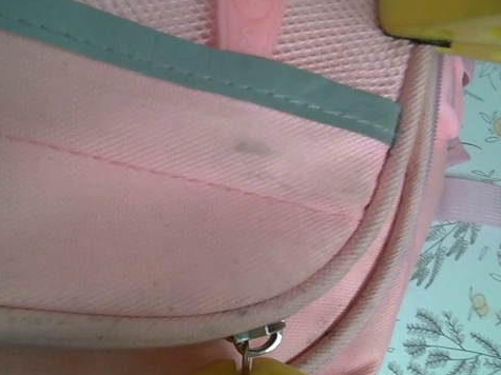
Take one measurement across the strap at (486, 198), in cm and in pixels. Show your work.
Actual span ≈ 2.7 cm
Edges: (482, 224), (489, 183)
Apparent span = sqrt((489 - 482)^2 + (224 - 183)^2) = 42 px
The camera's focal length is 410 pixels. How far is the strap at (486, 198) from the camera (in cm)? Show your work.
Distance from the camera = focal length * actual span / apparent span = 410 * 2.7 / 42 = 26.4 cm
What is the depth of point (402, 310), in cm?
22.9
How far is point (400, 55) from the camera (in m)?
0.089
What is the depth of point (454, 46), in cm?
8.5
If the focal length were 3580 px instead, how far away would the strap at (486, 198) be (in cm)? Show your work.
Distance from the camera = focal length * actual span / apparent span = 3580 * 2.7 / 42 = 230.1 cm
